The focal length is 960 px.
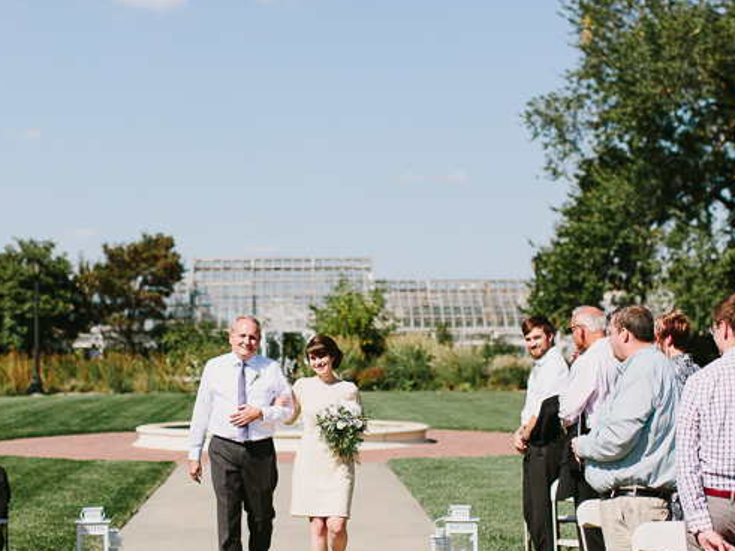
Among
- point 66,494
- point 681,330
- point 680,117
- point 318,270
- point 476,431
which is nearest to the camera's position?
point 681,330

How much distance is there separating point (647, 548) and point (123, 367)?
97.5 ft

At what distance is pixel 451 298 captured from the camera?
166 ft

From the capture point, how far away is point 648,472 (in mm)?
5960

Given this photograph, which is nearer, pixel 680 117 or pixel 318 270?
pixel 680 117

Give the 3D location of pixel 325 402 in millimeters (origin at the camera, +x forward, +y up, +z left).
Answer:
(7265, -960, 319)

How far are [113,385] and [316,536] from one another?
26766 mm

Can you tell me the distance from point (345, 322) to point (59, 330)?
15866mm

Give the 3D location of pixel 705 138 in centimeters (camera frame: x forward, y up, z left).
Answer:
(2536, 355, -875)

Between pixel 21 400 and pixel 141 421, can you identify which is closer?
pixel 141 421

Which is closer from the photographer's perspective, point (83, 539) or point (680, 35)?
point (83, 539)

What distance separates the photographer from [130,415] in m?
23.6

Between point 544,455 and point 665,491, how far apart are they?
5.11 ft

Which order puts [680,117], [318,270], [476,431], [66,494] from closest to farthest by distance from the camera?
[66,494]
[476,431]
[680,117]
[318,270]

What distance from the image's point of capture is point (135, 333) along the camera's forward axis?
45076mm

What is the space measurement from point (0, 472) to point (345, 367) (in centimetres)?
2469

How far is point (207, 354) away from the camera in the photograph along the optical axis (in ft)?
108

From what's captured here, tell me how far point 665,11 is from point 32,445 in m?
18.7

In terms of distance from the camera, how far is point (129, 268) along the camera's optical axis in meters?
44.5

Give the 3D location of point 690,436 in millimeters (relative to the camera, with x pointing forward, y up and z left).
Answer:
(5080, -838, -1679)

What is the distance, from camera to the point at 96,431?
2064cm

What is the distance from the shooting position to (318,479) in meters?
7.20

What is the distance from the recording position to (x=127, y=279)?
44331 mm
